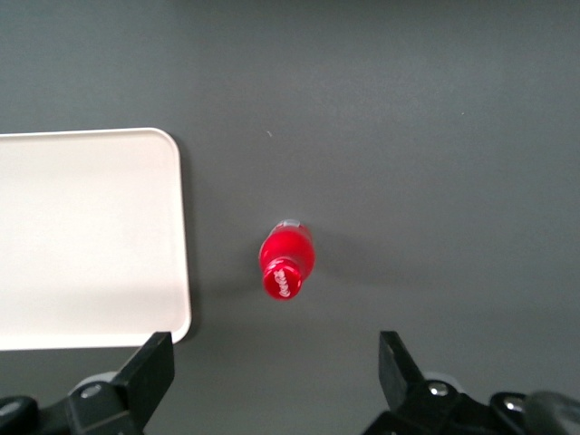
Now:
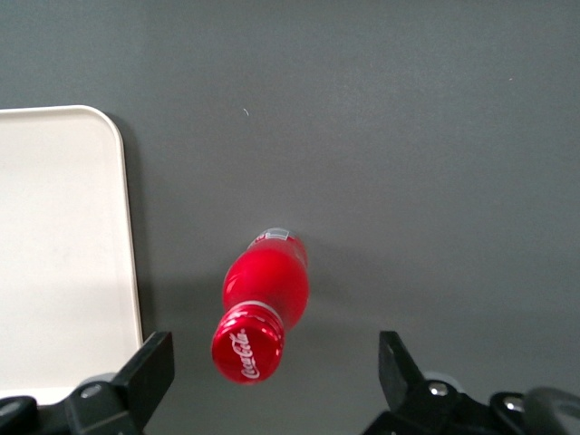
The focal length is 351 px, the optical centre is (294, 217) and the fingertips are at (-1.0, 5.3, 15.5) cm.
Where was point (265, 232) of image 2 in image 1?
[281, 222]
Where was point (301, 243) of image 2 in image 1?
[309, 230]
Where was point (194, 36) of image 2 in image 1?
[231, 78]
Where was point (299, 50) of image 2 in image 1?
[309, 89]
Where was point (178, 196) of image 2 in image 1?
[218, 195]
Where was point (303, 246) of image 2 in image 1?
[310, 233]
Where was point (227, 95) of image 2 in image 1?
[256, 121]
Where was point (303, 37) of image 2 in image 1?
[312, 80]
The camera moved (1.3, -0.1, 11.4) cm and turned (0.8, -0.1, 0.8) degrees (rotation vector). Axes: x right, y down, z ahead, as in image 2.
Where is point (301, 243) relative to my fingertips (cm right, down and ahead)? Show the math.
Same point in image 1: (309, 230)
Lens distortion: small
Without the rotation = (309, 230) rotated by (-0.8, 0.1, -0.8) degrees = (310, 235)
Disparity in x = 310 - 301 = 9 px, too small to triangulate
Estimated depth ~ 30.6 cm
Right of the camera = (x - centre x) * depth / focal length = (301 - 294) * 30.6 / 351 = 0.6 cm
Down from the camera = (y - centre y) * depth / focal length = (243 - 217) * 30.6 / 351 = 2.3 cm
From the fingertips = (right, down, depth) - fingertips = (0.6, 2.3, 30.6) - (-1.0, 5.3, 15.5) = (1.6, -3.0, 15.1) cm
Between the fingers? no
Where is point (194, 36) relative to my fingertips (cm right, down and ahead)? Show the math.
Same point in image 1: (231, 78)
Lens distortion: small
Without the rotation = (231, 78) rotated by (-0.8, 0.1, -0.8) degrees = (230, 85)
Disparity in y = 85 - 36 = 49 px
Pixels from centre = 85 - 217 = -132 px
Depth = (focal length * move down - pixels from centre * move ahead) / disparity = (351 * (-0.1) - (-132) * 11.4) / 49 = (-35.1 - (-1504.8)) / 49 = 1469.7 / 49 = 30.0 cm
Right of the camera ~ -8.7 cm
Down from the camera ~ -15.7 cm
From the fingertips = (right, down, depth) - fingertips = (-8.7, -15.7, 30.0) - (-1.0, 5.3, 15.5) = (-7.7, -21.0, 14.5) cm
Between the fingers? no
